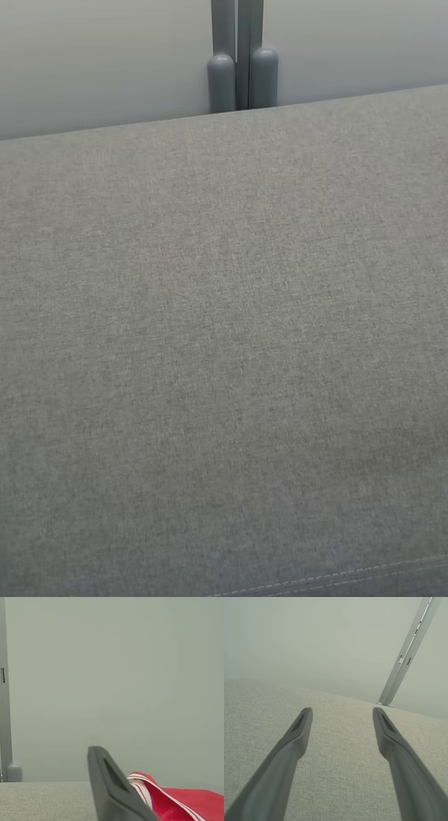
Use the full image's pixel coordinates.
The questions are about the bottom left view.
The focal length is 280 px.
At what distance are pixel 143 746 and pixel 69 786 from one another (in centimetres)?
34.9

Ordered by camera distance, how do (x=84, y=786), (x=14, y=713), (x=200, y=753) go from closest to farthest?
1. (x=84, y=786)
2. (x=14, y=713)
3. (x=200, y=753)

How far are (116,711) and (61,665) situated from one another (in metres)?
0.180

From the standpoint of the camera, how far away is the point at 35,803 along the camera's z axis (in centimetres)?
39.0

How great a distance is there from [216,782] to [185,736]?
6.53 inches

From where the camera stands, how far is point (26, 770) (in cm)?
72.9

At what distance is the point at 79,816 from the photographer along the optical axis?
376 millimetres

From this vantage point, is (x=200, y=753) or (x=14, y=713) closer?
(x=14, y=713)

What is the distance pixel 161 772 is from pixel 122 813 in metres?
0.745

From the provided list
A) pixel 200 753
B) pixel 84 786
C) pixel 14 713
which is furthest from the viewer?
pixel 200 753

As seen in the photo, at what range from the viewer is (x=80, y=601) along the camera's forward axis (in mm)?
633

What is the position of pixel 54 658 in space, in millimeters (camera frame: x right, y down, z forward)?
(-131, -120, 656)

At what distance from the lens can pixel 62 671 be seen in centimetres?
66.9

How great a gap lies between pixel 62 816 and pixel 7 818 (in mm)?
76

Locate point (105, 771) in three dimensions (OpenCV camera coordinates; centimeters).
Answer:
(-0.2, 2.1, 9.5)

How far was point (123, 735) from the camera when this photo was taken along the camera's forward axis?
0.750m

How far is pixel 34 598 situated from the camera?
608mm

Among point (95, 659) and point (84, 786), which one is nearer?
point (84, 786)

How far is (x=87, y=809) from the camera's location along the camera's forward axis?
1.300 feet

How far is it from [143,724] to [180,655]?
0.178 meters

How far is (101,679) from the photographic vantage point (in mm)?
695

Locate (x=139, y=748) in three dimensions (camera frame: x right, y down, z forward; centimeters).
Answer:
(6.8, 10.3, 76.9)

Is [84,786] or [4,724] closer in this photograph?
[84,786]
